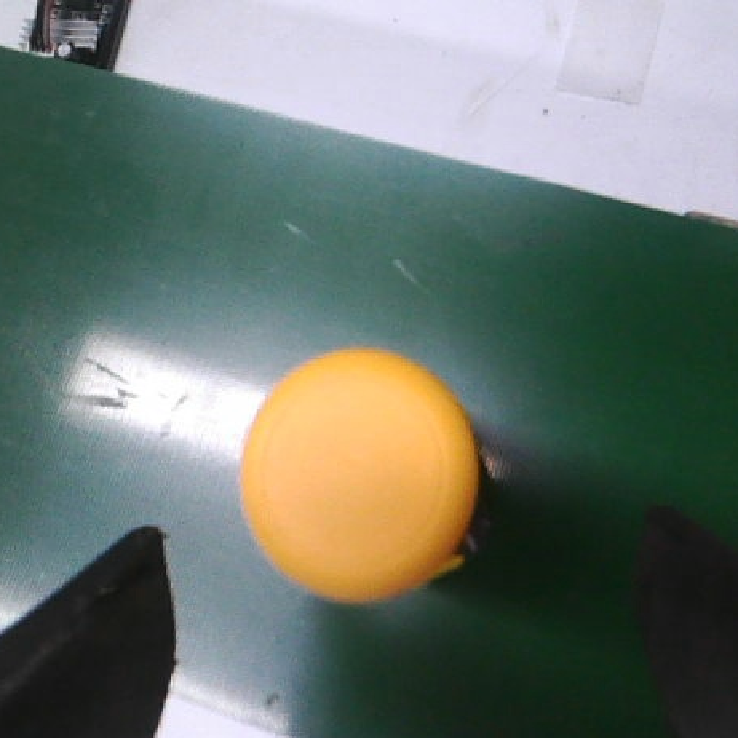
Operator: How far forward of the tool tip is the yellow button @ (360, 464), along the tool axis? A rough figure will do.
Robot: roughly 1 cm
